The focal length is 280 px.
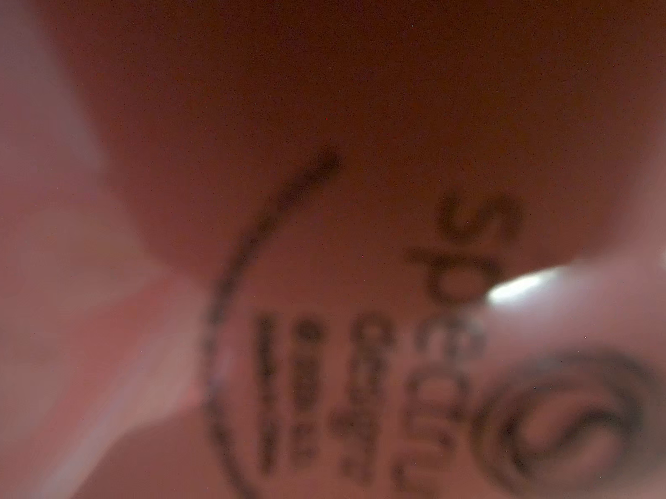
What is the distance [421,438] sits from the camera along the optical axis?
0.022 metres

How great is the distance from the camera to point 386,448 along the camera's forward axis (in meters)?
0.023

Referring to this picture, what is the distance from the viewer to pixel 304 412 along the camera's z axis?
0.023 meters

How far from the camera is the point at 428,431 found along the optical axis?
22 mm

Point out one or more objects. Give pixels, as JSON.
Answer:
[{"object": "blurred stamp", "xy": [340, 367]}]
